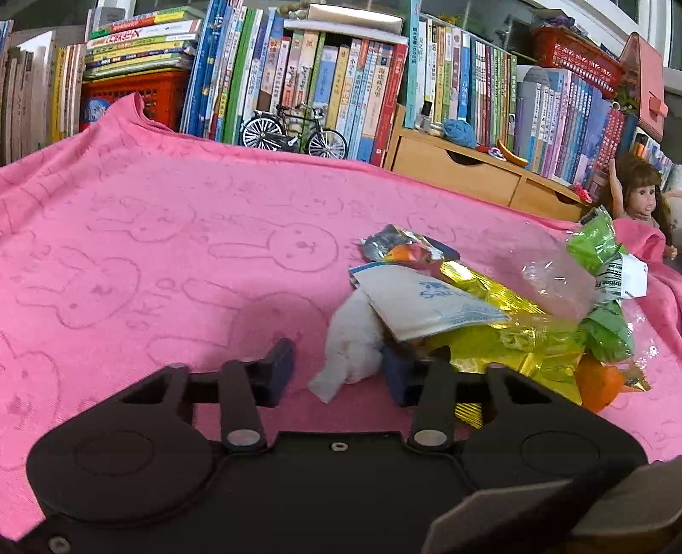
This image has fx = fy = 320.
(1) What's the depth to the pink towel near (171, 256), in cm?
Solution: Roughly 22.6 cm from the viewpoint.
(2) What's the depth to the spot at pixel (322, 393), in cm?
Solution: Roughly 15.7 cm from the viewpoint.
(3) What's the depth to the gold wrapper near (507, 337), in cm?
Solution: Roughly 14.3 cm from the viewpoint.
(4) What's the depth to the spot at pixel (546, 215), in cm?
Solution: Roughly 54.0 cm from the viewpoint.
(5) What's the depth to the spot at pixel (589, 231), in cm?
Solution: Roughly 18.4 cm from the viewpoint.
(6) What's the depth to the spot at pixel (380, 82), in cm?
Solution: Roughly 46.6 cm from the viewpoint.
